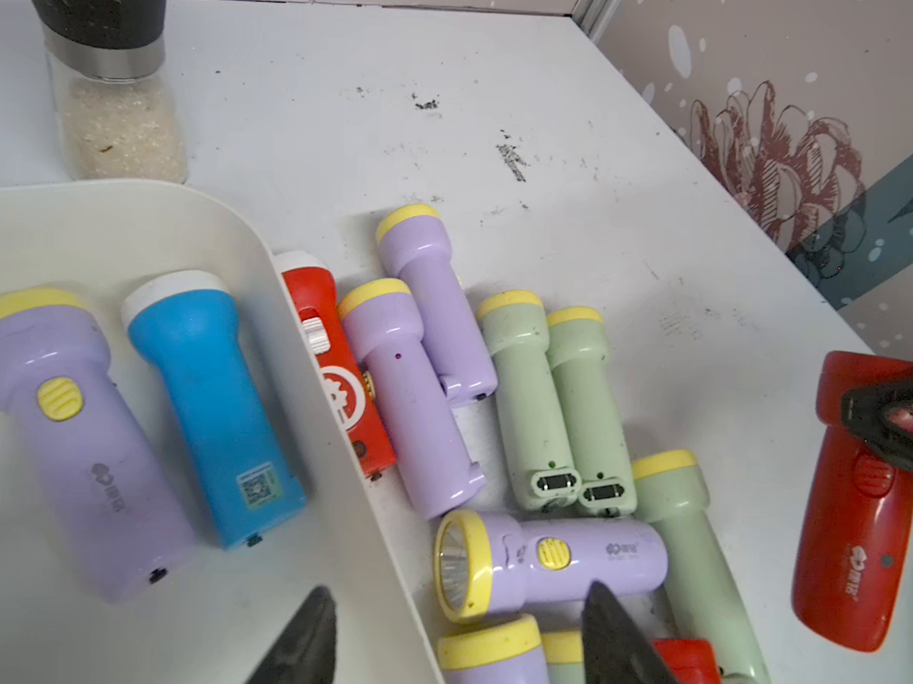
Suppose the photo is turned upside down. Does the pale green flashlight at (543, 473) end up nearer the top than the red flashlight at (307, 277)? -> Yes
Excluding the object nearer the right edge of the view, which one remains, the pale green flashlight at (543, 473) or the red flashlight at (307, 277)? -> The red flashlight
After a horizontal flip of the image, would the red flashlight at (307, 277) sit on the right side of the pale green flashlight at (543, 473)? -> Yes
